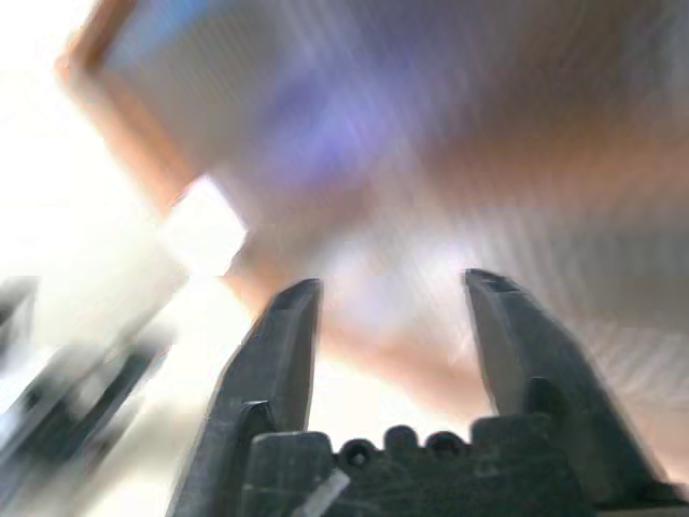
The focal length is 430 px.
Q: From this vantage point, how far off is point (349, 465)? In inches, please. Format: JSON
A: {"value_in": 2.5}
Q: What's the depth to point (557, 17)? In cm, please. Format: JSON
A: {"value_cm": 12.7}
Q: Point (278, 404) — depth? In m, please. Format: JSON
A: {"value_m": 0.071}
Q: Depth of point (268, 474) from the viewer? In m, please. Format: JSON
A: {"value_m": 0.062}
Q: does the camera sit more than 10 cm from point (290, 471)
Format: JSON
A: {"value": false}
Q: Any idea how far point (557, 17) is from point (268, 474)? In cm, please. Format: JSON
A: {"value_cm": 14.6}
